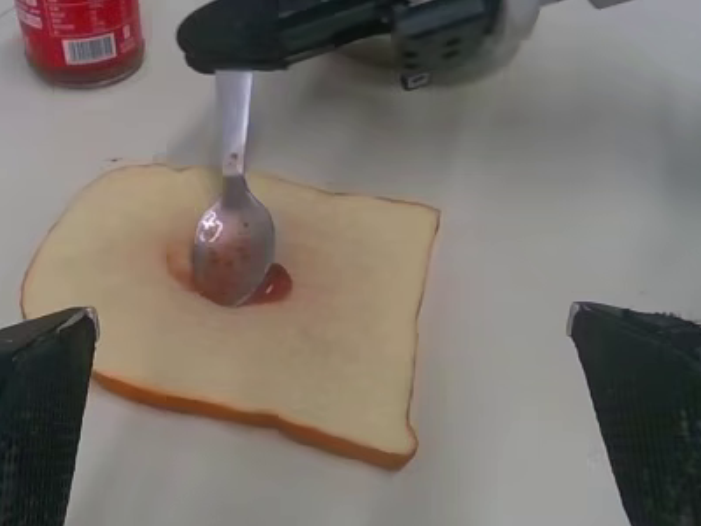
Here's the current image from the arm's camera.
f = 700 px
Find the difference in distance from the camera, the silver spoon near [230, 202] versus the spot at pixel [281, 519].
4.5 cm
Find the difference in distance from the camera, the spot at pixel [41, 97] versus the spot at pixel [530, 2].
8.2 cm
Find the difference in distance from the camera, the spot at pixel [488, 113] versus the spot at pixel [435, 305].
8.7 cm
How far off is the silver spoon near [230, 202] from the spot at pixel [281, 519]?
10.2 cm
